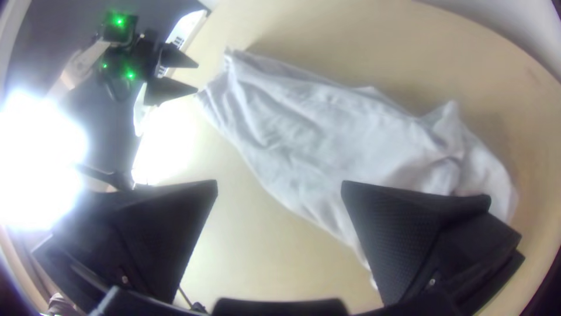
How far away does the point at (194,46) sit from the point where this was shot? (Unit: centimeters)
57.6 cm.
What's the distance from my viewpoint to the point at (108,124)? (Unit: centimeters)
89.0 cm.
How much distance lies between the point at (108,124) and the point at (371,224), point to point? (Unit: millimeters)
1372 mm.
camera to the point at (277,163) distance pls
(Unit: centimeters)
28.4 cm.
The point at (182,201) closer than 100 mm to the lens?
Yes.
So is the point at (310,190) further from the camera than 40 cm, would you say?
No.
